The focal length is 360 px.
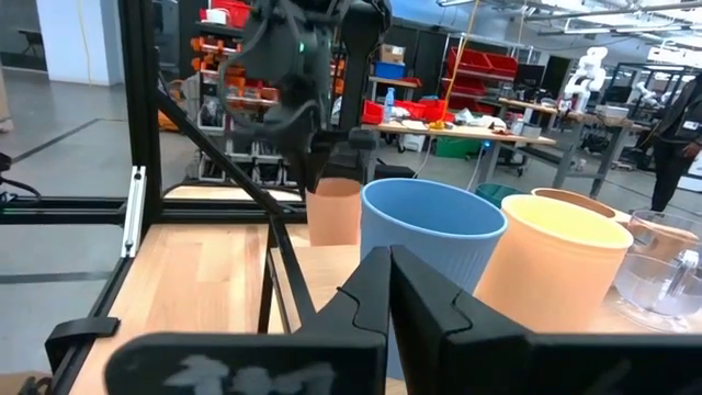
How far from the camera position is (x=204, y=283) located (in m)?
0.499

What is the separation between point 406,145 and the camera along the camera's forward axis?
4692 millimetres

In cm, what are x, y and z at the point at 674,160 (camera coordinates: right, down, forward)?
(243.7, -29.6, 264.9)

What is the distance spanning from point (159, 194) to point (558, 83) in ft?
15.900

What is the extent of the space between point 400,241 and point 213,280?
41.4cm

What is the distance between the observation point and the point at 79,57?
184.86 inches

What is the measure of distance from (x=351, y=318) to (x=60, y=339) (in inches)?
18.08

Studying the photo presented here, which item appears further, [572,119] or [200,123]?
[572,119]

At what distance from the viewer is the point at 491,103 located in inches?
177.86

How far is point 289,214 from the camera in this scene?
69.6 centimetres

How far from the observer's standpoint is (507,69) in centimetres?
476.2

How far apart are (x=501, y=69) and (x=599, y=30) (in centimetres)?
124.6

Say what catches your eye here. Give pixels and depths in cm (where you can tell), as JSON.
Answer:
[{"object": "blue cup", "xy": [431, 258]}, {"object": "orange mug", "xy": [553, 273], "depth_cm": 23.2}]

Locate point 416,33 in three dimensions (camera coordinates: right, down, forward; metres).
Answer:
(0.867, -2.260, 4.782)

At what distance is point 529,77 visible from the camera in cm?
453.4

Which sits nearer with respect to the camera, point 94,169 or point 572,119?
point 94,169

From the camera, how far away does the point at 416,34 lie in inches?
188.45

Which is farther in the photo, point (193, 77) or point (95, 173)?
point (95, 173)
